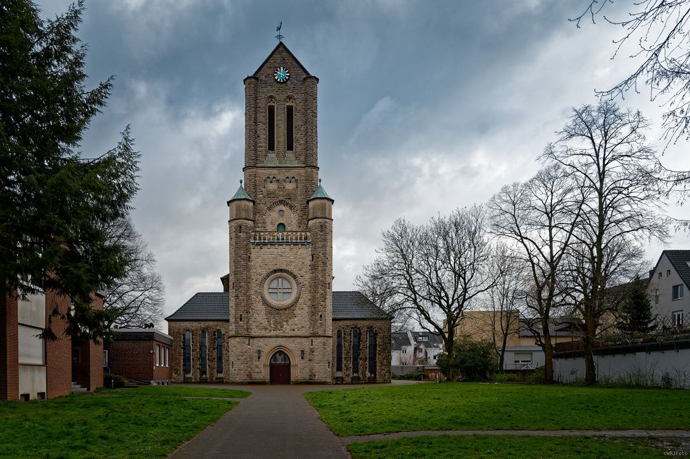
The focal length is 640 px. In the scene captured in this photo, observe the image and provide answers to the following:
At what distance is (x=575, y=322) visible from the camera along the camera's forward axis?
1364 inches

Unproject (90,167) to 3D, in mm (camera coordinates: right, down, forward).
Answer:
(-6912, -1697, 17422)

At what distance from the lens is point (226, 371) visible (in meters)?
50.0

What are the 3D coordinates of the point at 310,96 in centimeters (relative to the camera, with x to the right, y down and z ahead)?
(-284, -1083, 5225)

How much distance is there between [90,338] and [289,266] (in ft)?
94.1

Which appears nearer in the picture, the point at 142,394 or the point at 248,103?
the point at 142,394

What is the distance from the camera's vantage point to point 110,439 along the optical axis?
12812mm

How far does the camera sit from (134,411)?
700 inches

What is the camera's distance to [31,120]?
1755 cm

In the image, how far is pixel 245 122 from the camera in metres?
52.2

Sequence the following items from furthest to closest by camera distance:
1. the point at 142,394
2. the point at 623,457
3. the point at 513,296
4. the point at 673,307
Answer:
1. the point at 673,307
2. the point at 513,296
3. the point at 142,394
4. the point at 623,457

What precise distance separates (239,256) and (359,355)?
12615mm

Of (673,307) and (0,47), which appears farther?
(673,307)

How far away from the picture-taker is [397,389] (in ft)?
104

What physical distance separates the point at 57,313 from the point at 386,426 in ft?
34.8

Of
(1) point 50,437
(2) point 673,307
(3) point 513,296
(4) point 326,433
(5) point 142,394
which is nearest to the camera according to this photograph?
(1) point 50,437

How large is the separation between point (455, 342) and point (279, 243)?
14981 millimetres

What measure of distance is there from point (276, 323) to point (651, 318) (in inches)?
1116

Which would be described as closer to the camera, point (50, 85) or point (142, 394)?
point (50, 85)

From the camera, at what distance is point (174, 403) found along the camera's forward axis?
21.2 metres

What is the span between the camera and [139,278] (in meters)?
48.4

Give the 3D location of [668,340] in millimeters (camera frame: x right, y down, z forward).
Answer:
(13776, 4749, 27312)

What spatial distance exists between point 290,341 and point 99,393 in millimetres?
20779
